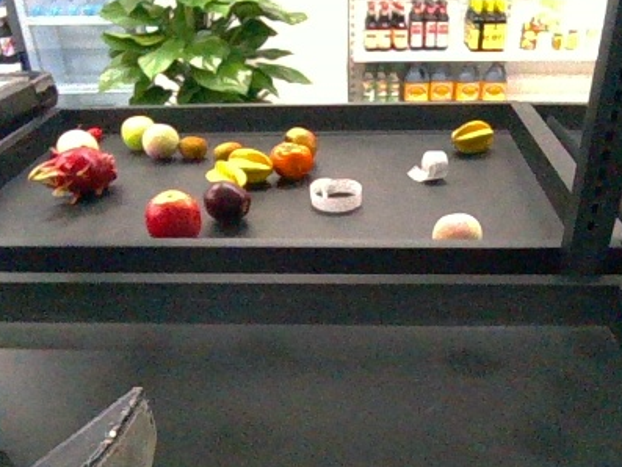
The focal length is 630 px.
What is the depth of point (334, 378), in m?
0.775
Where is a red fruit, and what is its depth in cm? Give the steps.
Location: (75, 173)
Edges: (45, 184), (113, 163)
Size in pixels = √((113 - 45)² + (184 - 163)²) = 71 px
Actual size ≈ 14.1 cm
Distance from the camera = focal length · actual size / size in pixels = 630 · 14.1 / 71 = 125.1 cm
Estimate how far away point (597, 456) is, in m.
0.656
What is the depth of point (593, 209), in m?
0.817
